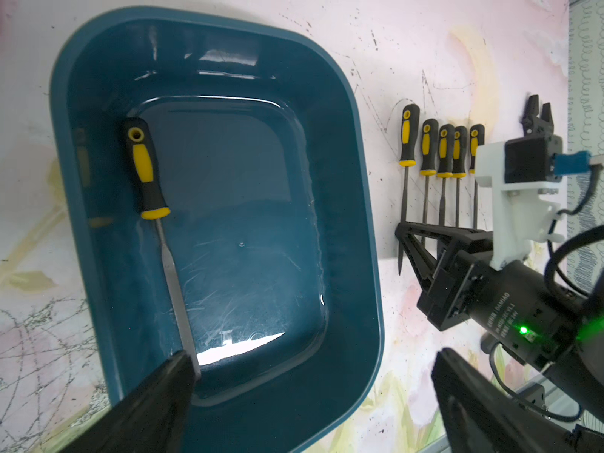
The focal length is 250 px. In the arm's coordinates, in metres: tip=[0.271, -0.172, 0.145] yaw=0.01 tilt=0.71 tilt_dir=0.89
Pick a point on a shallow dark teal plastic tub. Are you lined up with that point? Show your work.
Shallow dark teal plastic tub: pixel (242, 96)
Spot straight below the gripper: (238, 296)
Offset right in the image: about -0.004 m
Offset up in the image: about 0.147 m
Image right, in the arm's axes = (cos(yaw), sin(yaw)) = (cos(0.01), sin(0.01)) = (1.000, 0.010)
Image up, in the arm's axes = (-sin(yaw), cos(yaw)) = (-0.010, 1.000)
Move = offset right * image right + offset up * image up = -0.004 * (1.000, 0.010) + 0.147 * (-0.010, 1.000) = (-0.005, 0.147) m
Goal = tip + move = (0.271, -0.172) + (-0.005, 0.147) = (0.266, -0.025) m
Length of the move = sqrt((-0.005)^2 + 0.147^2) = 0.147 m
Lined up (within 0.02 m)? 0.147 >= 0.02, so no
